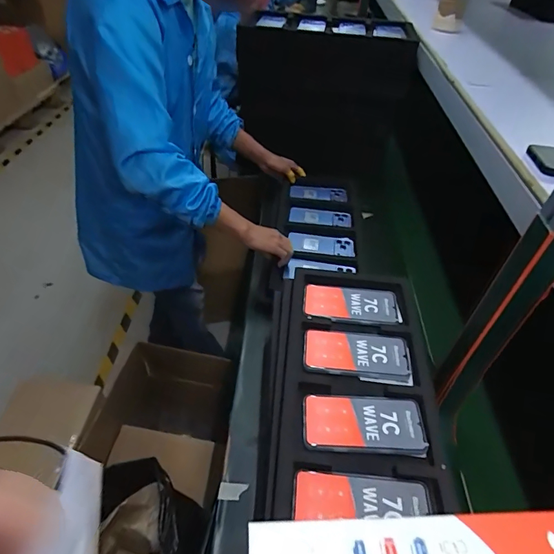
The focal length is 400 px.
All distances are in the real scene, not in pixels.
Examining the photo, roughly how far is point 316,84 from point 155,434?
3.743ft

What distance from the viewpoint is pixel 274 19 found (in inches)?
47.48

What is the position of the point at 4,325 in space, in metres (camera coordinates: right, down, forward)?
(-1.273, 0.228, 1.881)

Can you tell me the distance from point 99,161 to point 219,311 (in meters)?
0.971

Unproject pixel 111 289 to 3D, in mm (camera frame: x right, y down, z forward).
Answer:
(-802, 61, 1947)

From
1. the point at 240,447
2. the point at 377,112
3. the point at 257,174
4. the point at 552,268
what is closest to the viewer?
the point at 552,268

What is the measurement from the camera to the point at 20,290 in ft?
6.578

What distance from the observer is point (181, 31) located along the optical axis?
0.853 meters

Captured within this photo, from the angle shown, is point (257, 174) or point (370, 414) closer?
point (370, 414)

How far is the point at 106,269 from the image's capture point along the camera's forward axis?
1.117m

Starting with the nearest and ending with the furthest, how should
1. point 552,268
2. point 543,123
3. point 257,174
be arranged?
1. point 552,268
2. point 543,123
3. point 257,174

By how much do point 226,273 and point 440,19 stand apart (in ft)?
3.808

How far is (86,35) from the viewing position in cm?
71.6

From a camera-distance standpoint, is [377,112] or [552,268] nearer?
[552,268]

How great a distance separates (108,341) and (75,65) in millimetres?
1350

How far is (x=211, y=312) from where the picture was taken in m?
1.806

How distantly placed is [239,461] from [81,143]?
2.556 feet

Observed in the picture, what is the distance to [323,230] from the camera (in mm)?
1031

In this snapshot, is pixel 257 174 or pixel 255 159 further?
pixel 257 174

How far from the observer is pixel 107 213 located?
100.5 centimetres

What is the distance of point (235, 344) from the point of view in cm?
181.0

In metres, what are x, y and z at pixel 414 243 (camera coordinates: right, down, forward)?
(0.465, -0.113, 1.364)

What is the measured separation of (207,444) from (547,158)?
37.52 inches
